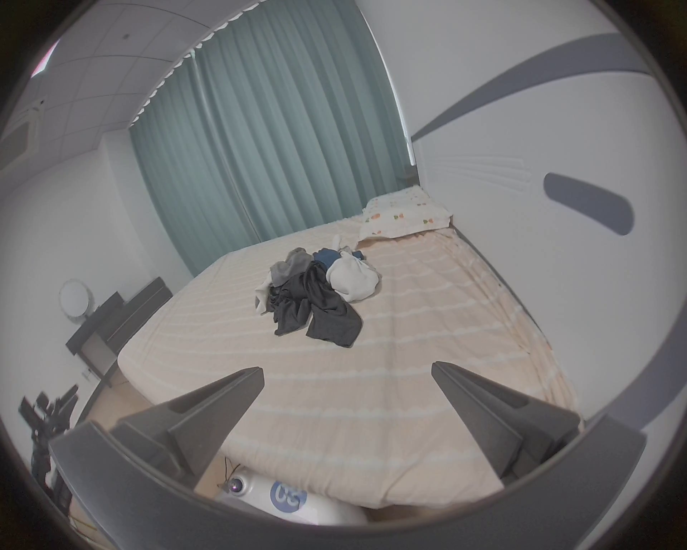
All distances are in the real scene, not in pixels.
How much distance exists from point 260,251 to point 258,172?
2.848ft

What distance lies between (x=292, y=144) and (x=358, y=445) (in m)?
1.929

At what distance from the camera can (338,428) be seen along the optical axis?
25.5 cm

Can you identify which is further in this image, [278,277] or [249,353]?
[278,277]

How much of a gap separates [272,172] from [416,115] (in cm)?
135.5

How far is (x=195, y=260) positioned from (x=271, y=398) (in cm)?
292.3

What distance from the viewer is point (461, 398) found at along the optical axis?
0.064m

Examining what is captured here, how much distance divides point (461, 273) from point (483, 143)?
343 mm

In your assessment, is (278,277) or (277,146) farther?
(277,146)

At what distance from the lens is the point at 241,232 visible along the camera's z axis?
1.975 m

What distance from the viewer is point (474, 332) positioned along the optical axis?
32.1 centimetres

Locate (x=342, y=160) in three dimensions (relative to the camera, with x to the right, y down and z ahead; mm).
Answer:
(-1, -1006, 1461)

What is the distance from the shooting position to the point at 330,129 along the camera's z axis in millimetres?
1320

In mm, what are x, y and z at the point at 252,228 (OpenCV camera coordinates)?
(-1017, -525, 1925)

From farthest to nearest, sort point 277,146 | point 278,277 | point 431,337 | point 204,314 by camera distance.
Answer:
point 277,146
point 204,314
point 278,277
point 431,337

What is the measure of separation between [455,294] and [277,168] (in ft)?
5.886

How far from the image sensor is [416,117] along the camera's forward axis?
0.794 metres

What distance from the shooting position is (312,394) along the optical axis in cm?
32.3

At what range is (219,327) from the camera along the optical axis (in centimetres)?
63.5

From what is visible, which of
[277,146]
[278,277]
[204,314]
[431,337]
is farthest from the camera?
[277,146]

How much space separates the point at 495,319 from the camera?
0.322 meters

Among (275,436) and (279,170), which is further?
(279,170)

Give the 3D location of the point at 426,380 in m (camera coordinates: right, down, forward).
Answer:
(0.145, 0.180, 0.279)
